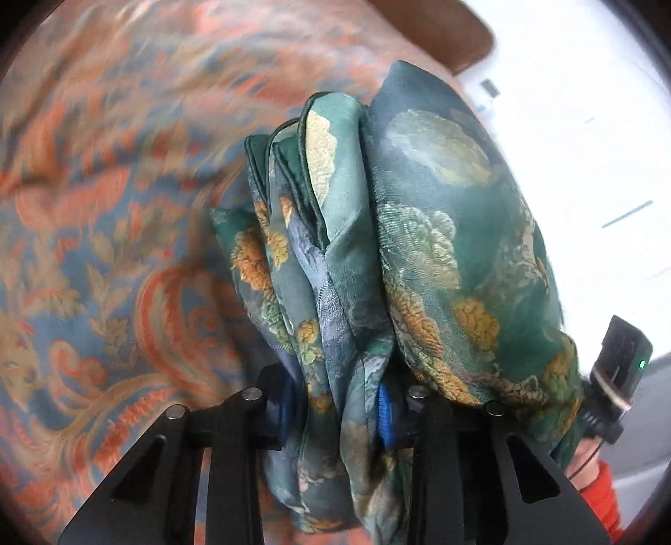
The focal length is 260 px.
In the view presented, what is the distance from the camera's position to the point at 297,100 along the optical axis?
0.22 m

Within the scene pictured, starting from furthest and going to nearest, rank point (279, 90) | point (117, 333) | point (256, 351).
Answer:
1. point (279, 90)
2. point (256, 351)
3. point (117, 333)

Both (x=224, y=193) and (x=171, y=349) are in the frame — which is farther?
(x=224, y=193)

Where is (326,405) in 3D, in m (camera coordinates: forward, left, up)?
(0.088, 0.002, -0.049)

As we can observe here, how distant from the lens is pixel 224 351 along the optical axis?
13.5 cm

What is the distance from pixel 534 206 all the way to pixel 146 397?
2006 millimetres

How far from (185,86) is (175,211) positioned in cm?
13.1

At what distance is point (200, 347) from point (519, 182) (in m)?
2.10

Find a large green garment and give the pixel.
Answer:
(377, 234)

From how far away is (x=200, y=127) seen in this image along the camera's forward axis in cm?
15.5

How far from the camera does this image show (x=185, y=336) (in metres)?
0.12

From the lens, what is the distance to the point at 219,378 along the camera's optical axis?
0.13 meters

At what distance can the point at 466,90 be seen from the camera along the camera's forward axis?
1293 mm

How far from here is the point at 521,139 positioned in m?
1.44

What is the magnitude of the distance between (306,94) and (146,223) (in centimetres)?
21.6

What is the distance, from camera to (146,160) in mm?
126

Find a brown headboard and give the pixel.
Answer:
(440, 29)

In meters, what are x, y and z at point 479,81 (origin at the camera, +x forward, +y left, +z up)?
(1.191, -1.020, 1.354)

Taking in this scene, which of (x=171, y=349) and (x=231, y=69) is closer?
(x=171, y=349)
